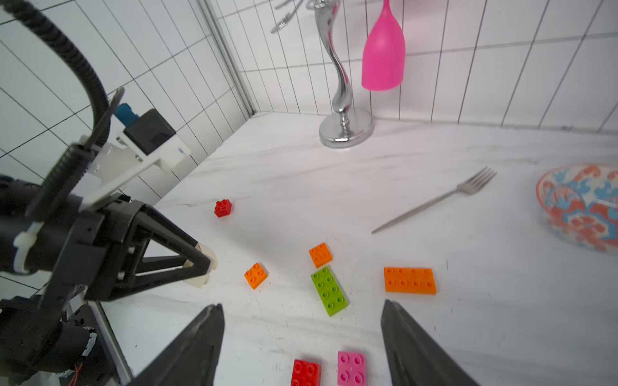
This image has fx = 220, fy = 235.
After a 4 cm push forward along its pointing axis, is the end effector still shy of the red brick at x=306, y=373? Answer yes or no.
yes
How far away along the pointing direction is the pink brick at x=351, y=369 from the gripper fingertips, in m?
0.078 m
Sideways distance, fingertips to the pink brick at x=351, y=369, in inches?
right: 2.3 in
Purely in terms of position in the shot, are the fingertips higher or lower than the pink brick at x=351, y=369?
higher
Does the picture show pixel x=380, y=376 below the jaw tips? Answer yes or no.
yes
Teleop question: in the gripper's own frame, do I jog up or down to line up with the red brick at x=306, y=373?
down
